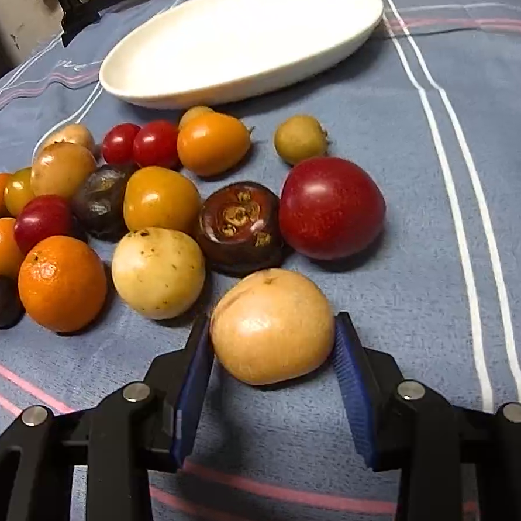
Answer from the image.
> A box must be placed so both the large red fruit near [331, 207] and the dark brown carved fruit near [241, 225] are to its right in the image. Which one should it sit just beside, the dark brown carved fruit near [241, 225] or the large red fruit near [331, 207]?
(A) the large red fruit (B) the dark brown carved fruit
B
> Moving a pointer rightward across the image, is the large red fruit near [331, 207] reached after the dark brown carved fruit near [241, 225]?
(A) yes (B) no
A
